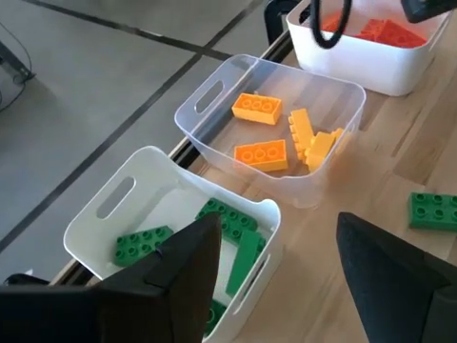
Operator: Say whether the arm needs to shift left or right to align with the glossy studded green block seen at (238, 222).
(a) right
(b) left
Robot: b
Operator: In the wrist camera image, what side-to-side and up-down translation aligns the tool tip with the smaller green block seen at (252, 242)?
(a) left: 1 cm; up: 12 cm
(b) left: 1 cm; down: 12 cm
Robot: b
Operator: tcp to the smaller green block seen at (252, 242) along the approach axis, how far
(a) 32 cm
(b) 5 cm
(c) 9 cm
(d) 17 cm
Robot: d
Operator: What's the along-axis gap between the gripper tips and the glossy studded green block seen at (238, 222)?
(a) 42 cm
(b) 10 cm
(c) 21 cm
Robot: c
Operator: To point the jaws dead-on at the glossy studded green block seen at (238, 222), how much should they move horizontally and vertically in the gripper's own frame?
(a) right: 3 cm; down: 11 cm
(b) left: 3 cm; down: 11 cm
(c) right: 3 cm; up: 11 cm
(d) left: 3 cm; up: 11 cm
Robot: b
